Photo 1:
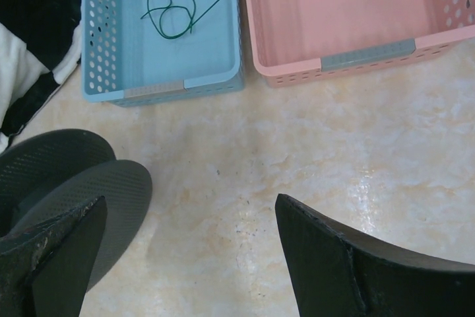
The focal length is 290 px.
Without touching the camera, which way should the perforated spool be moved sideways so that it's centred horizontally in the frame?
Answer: right
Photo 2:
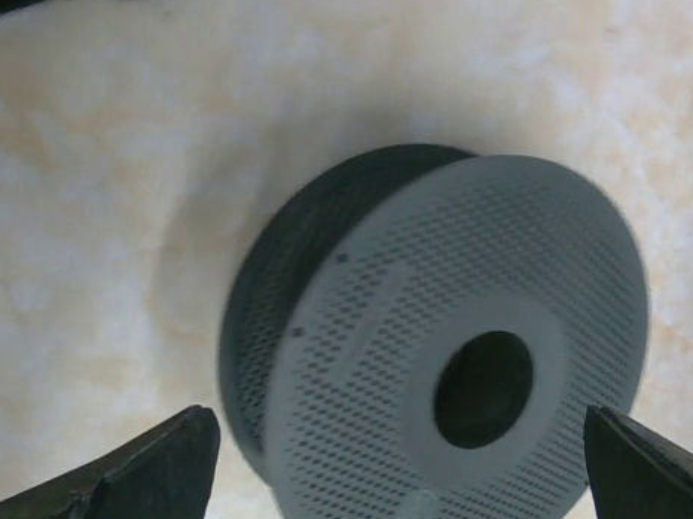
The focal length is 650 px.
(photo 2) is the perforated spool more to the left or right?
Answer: right
